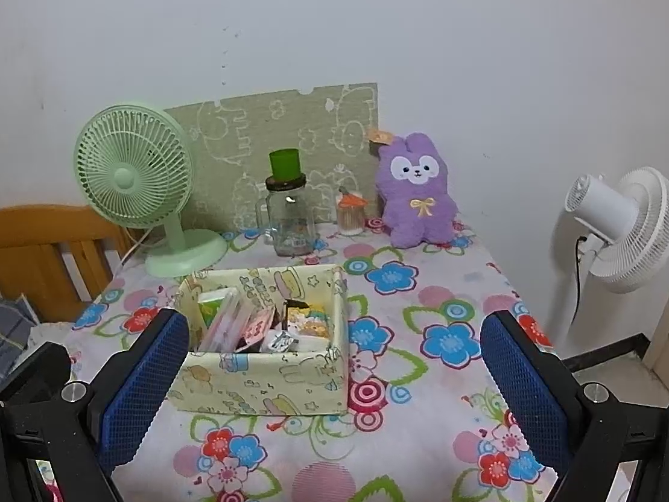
Going straight from the purple plush rabbit at pixel (412, 173) to the white floor fan at pixel (633, 222) covers 49.2cm.
A gripper closing on the purple plush rabbit needs an opening of about 11.9cm.
The distance from the camera to the white floor fan at pixel (633, 222) is 58.6cm.
